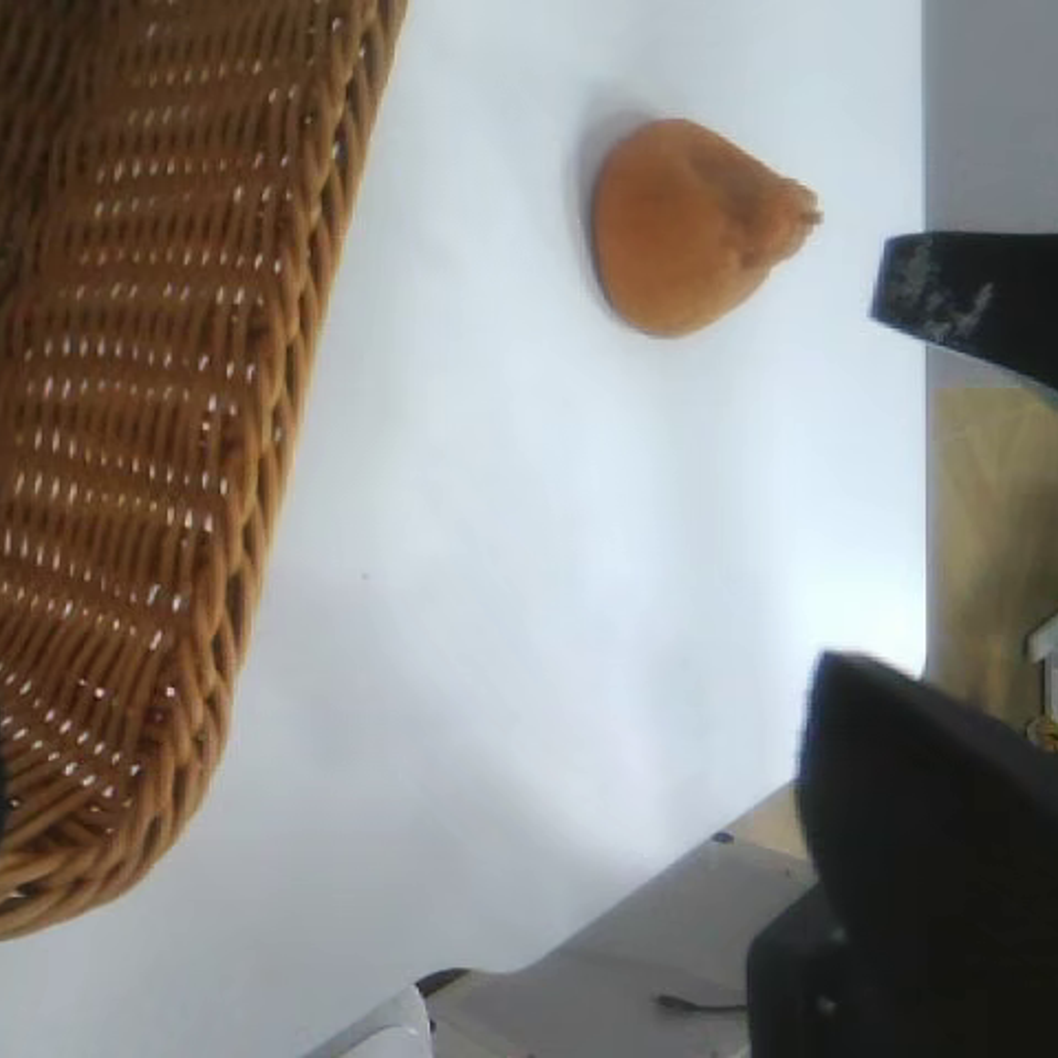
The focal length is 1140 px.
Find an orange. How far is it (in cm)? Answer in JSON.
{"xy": [688, 225], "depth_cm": 42.1}
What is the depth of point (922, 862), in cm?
10.1
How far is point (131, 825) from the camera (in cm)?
20.6
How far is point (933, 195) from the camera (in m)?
0.75
